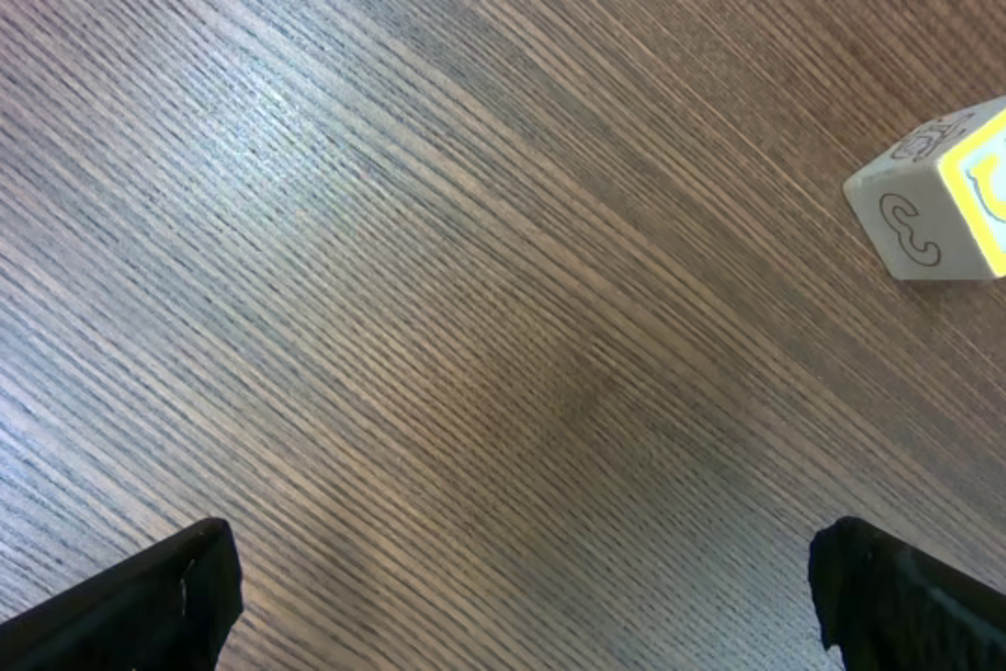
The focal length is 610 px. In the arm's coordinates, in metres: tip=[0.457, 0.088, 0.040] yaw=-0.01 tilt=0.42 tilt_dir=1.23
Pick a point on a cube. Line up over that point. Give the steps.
Cube: pixel (975, 189)
Where the gripper would land: (502, 463)
Error right in the image ≈ 0.095 m
Error up in the image ≈ 0.064 m
Image right, in the arm's axes = (cos(yaw), sin(yaw)) = (cos(-0.01), sin(-0.01)) = (1.000, -0.010)
Image up, in the arm's axes = (-sin(yaw), cos(yaw)) = (0.010, 1.000)
Move = error right * image right + error up * image up = 0.095 * (1.000, -0.010) + 0.064 * (0.010, 1.000) = (0.096, 0.063) m
Target = tip + move = (0.457, 0.088) + (0.096, 0.063) = (0.553, 0.151) m
Distance to move = sqrt(0.096^2 + 0.063^2) = 0.115 m
Lined up to begin with (within 0.02 m)? 0.115 >= 0.02, so no
